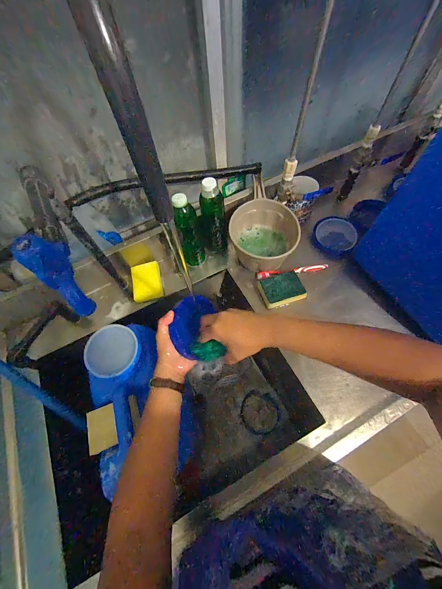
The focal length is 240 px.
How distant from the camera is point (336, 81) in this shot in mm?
645

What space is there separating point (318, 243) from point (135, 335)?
53.6 cm

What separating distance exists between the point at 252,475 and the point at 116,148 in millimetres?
727

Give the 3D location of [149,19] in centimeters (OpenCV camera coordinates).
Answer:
(-12.5, -48.4, 41.6)

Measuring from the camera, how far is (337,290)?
0.676 meters

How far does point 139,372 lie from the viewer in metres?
0.497

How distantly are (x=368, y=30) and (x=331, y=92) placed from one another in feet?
0.446

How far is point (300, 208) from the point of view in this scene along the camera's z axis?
652 mm

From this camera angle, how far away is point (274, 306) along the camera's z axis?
1.884ft

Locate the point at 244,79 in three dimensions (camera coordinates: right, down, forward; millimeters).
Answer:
(53, -475, 522)

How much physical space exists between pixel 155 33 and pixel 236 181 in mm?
338

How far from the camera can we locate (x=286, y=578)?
19.9cm

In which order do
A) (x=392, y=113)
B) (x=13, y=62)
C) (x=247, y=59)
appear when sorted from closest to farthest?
(x=13, y=62) < (x=247, y=59) < (x=392, y=113)

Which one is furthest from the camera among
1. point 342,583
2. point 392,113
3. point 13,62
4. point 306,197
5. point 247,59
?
point 392,113

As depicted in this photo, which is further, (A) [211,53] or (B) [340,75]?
(B) [340,75]

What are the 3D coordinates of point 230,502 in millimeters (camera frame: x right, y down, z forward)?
(17, 362, 412)

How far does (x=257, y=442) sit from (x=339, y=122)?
100.8cm

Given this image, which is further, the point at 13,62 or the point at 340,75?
the point at 340,75

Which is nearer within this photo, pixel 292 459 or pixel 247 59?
pixel 292 459

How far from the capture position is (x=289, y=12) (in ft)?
1.464

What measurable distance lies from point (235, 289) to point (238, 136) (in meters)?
0.391

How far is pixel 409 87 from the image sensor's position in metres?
0.746

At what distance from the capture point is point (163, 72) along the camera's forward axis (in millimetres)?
482
